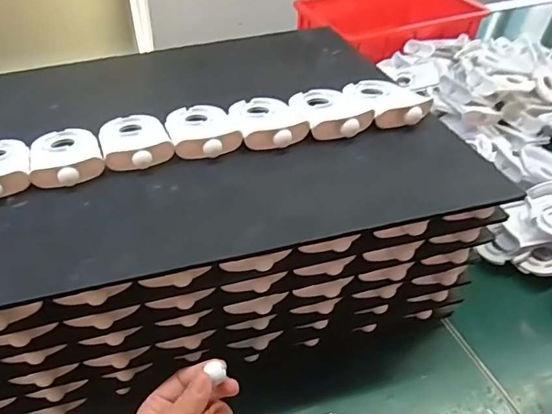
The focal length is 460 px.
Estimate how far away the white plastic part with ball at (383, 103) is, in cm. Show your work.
Edges: (343, 87), (421, 120)
Physical size ≈ 7.8 cm
Size in the image = sqrt((421 - 343)^2 + (120 - 87)^2) = 85 px
Distance from the camera = focal length * physical size / size in the image = 460 * 7.8 / 85 = 42.2 cm
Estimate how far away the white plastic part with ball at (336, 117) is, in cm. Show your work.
Edges: (288, 102), (373, 118)
Physical size ≈ 7.9 cm
Size in the image = sqrt((373 - 288)^2 + (118 - 102)^2) = 86 px
Distance from the camera = focal length * physical size / size in the image = 460 * 7.9 / 86 = 42.3 cm
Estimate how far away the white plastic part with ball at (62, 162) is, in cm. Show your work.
Edges: (29, 158), (103, 159)
Physical size ≈ 6.2 cm
Size in the image = sqrt((103 - 29)^2 + (159 - 158)^2) = 74 px
Distance from the camera = focal length * physical size / size in the image = 460 * 6.2 / 74 = 38.5 cm
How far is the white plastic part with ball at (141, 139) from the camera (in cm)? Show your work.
Edges: (99, 143), (172, 143)
Physical size ≈ 6.3 cm
Size in the image = 172 - 99 = 73 px
Distance from the camera = focal length * physical size / size in the image = 460 * 6.3 / 73 = 39.7 cm
